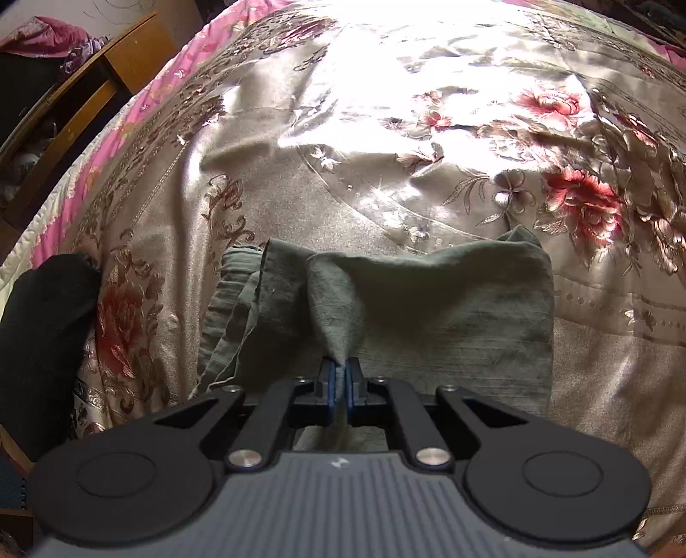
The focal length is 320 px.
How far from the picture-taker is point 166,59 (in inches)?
36.75

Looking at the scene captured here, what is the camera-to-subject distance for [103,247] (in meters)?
0.318

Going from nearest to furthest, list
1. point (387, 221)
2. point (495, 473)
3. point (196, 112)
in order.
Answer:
point (495, 473)
point (387, 221)
point (196, 112)

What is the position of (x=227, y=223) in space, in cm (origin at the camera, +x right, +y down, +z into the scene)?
(-10.1, -5.8, 27.7)

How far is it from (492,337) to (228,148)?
32.6 centimetres

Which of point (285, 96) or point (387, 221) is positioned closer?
point (387, 221)

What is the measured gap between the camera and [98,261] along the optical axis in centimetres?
32.0

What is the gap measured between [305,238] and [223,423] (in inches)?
7.68

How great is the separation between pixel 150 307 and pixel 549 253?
13.48 inches

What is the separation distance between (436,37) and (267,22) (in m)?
0.437

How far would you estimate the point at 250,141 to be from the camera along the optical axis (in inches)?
12.51

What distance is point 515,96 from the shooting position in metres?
0.289

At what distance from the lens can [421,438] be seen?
0.209 feet

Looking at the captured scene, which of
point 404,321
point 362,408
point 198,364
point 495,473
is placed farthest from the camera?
point 198,364

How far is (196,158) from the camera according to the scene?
0.333 m

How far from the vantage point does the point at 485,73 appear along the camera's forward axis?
1.049 ft

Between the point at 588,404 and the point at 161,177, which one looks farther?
the point at 161,177

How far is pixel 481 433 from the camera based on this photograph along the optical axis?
0.202ft

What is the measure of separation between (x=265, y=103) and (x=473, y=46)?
33.0 cm

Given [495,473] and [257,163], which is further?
[257,163]

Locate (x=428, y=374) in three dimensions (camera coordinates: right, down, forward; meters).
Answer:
(0.044, 0.042, 0.146)

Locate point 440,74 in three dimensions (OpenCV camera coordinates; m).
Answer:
(0.134, -0.276, 0.332)

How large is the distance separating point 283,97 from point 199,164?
0.455ft
